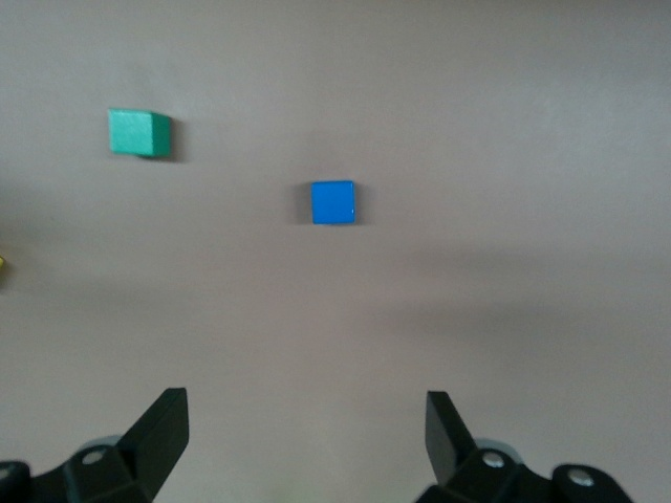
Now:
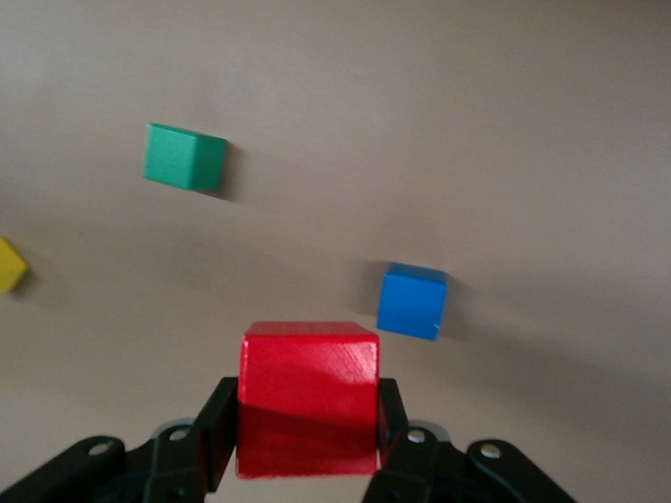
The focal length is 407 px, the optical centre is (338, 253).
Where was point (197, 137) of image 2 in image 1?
[149, 114]
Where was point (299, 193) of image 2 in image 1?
[235, 145]
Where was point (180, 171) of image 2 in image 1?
[142, 141]
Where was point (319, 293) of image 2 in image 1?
[266, 217]
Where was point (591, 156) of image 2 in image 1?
[425, 83]
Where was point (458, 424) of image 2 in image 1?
[384, 286]
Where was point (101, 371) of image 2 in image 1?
[96, 332]
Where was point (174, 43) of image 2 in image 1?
[108, 45]
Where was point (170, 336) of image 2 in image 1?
[153, 284]
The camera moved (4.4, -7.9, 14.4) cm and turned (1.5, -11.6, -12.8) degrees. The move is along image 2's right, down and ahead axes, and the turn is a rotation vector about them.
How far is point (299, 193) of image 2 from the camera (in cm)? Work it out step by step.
Same point in image 1: (235, 145)
Lens distortion: small
Corrected for the turn = (235, 145) rotated by (-1.5, 11.6, 12.8) degrees = (343, 148)
Disparity in y = 148 - 193 = -45 px
Pixels from centre = 148 - 253 = -105 px
Depth = (focal length × move down - pixels from centre × move ahead) / disparity = (407 × (-7.9) - (-105) × 14.4) / (-45) = (-3215.3 - (-1512)) / (-45) = -1703.3 / (-45) = 37.9 cm
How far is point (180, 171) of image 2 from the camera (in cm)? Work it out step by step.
Same point in image 1: (142, 141)
Lens distortion: small
Corrected for the turn = (142, 141) rotated by (-1.5, 11.6, 12.8) degrees = (262, 130)
Disparity in x = 262 - 180 = 82 px
Pixels from centre = 262 - 338 = -76 px
Depth = (focal length × move right - pixels from centre × move ahead) / disparity = (407 × 4.4 - (-76) × 14.4) / 82 = (1790.8 - (-1094.4)) / 82 = 2885.2 / 82 = 35.2 cm
